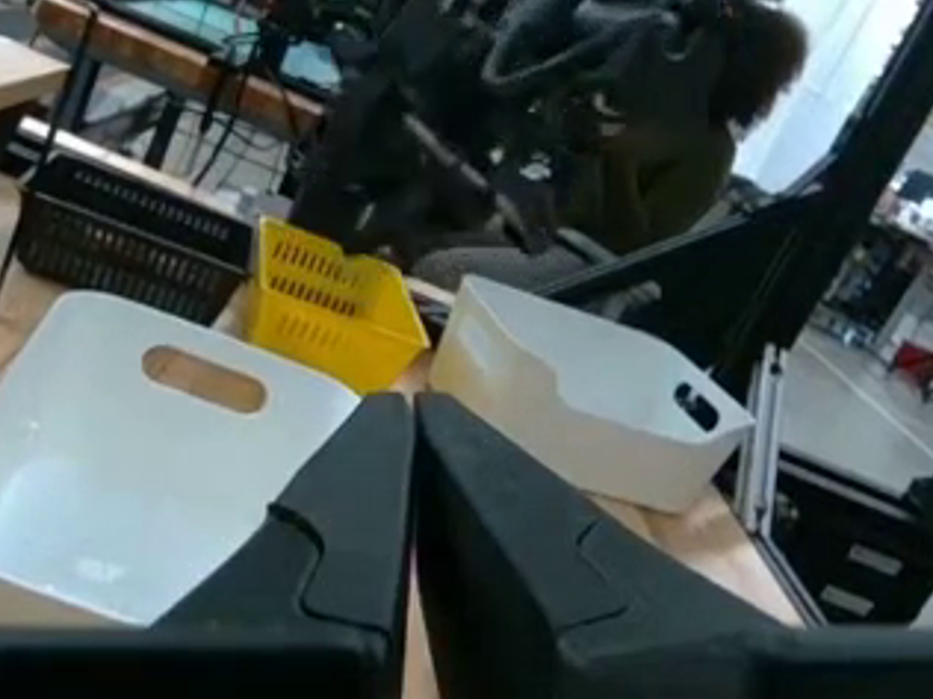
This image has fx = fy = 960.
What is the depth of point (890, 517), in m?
0.824
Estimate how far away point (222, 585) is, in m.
0.064
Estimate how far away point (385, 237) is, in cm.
68.9
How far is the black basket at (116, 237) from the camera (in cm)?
59.7
